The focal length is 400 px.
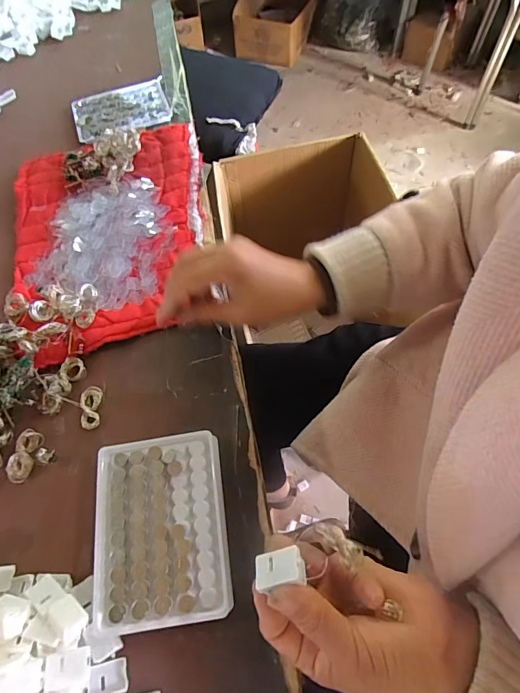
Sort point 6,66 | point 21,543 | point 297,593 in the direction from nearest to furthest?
point 297,593 → point 21,543 → point 6,66

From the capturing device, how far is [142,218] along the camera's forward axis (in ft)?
1.499

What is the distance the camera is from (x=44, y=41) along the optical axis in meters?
0.665

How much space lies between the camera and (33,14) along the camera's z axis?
0.666 metres

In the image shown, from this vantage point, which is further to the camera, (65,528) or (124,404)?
(124,404)

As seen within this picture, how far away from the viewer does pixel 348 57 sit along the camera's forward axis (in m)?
1.810

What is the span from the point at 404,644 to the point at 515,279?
20.2 centimetres

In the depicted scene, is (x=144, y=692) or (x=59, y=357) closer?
(x=144, y=692)

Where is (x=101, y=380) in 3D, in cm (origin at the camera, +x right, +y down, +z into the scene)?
(-15.3, 3.3, 38.5)

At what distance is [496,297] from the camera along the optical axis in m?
0.212

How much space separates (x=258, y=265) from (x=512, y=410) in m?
0.208

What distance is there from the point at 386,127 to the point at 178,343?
1546mm

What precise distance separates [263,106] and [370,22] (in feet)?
4.162

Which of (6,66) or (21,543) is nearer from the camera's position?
(21,543)

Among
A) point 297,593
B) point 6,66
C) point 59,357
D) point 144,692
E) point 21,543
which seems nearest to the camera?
point 297,593

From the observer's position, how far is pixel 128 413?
1.218 ft

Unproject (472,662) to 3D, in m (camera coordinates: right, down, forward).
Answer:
(0.115, 0.172, 0.215)

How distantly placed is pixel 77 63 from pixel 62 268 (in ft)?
1.431

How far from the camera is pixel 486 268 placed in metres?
0.217

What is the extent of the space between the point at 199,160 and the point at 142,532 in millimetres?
437

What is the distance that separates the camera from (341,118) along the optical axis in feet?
5.368

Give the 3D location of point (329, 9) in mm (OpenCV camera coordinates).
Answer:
(313, -1518, 1787)

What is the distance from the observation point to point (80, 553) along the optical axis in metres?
0.314
